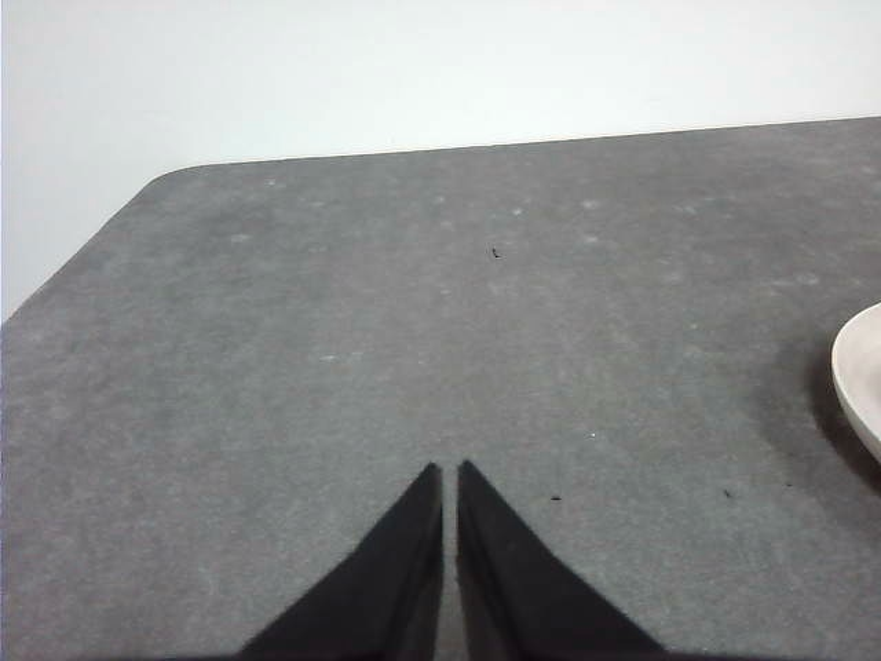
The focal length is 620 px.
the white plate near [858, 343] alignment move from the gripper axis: right by 8.0 in; down by 1.7 in
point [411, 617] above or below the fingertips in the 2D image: below
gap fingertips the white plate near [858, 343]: 11.0 in
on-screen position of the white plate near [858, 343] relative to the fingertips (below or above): above
